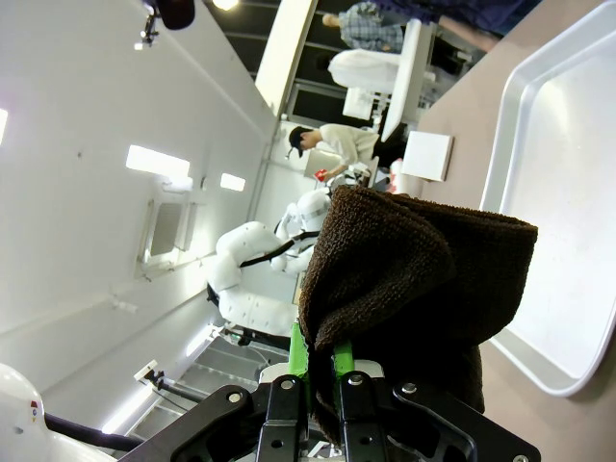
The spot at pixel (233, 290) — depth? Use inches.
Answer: around 43.8 inches
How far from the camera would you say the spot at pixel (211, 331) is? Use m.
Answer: around 5.326 metres
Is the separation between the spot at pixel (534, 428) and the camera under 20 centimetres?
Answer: no
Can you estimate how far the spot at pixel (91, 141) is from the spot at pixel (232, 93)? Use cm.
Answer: around 234.0 centimetres
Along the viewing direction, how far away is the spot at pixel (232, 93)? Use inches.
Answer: around 154.2 inches
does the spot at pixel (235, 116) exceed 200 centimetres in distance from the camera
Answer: yes
